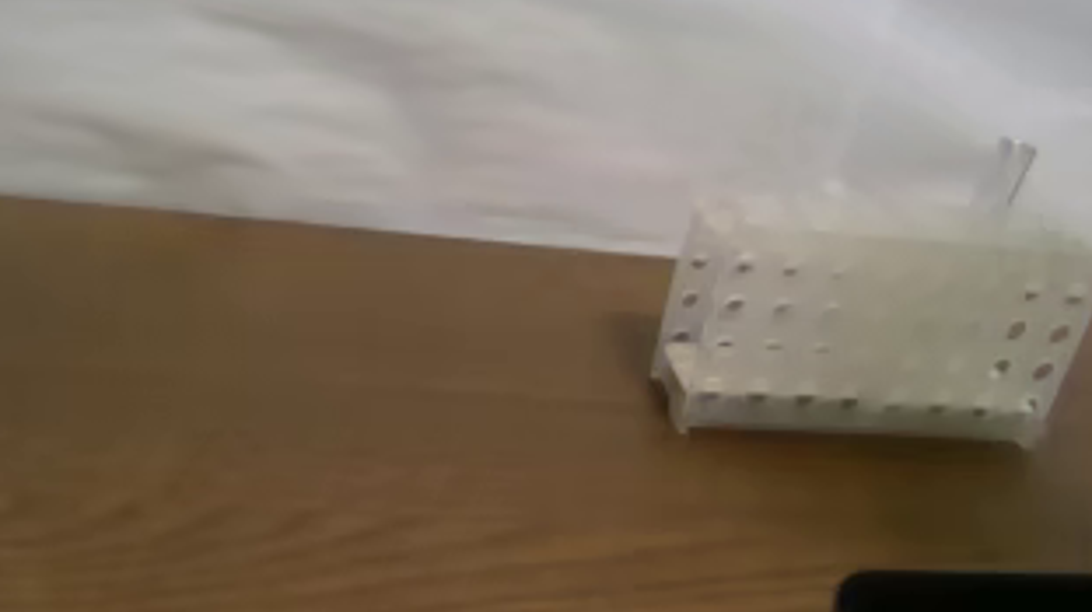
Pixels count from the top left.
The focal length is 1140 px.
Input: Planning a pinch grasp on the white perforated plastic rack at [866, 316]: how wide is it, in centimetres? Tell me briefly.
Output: Roughly 10.0 cm.
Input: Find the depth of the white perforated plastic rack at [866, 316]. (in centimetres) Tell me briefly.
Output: 48.5 cm from the camera.
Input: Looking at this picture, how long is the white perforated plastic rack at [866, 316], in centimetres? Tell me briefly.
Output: 18.7 cm, roughly.
